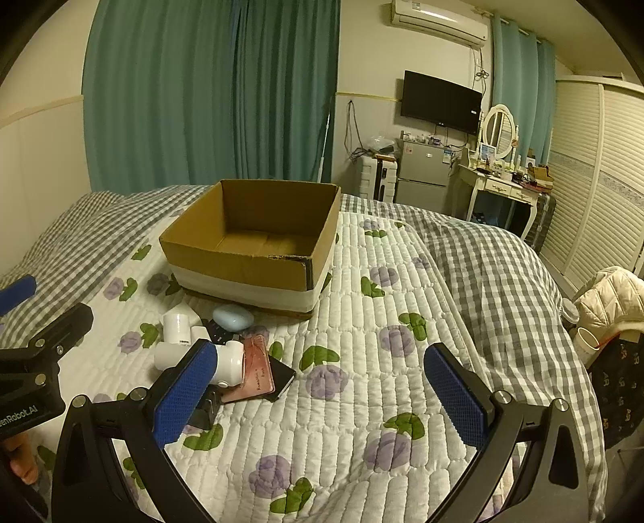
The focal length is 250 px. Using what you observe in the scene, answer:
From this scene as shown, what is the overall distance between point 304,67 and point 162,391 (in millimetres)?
2409

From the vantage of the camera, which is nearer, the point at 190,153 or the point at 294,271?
the point at 294,271

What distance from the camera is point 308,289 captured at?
0.936 feet

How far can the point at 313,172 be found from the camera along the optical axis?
2155 mm

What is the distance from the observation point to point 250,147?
2.054 meters

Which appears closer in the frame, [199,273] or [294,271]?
[294,271]

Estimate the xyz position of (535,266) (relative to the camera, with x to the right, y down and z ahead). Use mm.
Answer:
(340, -7, 287)

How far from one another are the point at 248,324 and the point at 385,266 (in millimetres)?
229

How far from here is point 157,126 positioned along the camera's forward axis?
100.9 cm

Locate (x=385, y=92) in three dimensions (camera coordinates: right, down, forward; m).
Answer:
(0.537, -1.496, 1.645)

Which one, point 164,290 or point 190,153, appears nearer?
point 164,290

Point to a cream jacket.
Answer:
(608,298)

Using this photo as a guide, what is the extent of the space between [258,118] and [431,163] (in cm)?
154.3

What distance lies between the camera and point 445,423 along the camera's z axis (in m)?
0.173

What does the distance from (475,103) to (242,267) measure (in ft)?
7.733

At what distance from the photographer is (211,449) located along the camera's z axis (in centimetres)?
18.0

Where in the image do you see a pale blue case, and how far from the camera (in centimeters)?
(232, 317), 30.0 centimeters

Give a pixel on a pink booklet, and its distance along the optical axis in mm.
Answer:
(258,372), 244 mm

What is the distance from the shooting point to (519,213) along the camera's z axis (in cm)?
173.8

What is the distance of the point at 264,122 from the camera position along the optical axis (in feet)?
6.329
